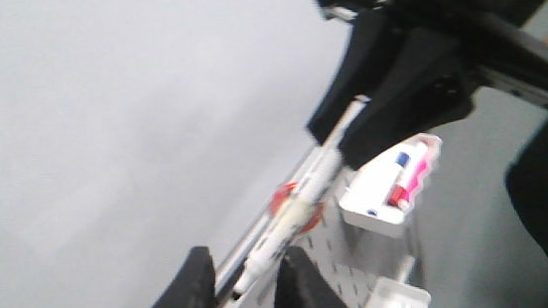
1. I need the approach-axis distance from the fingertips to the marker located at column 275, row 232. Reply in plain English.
11.7 cm in the pointing direction.
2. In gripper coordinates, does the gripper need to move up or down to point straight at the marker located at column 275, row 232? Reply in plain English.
Move the gripper down.
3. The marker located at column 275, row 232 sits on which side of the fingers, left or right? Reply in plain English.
From what I can see, right.
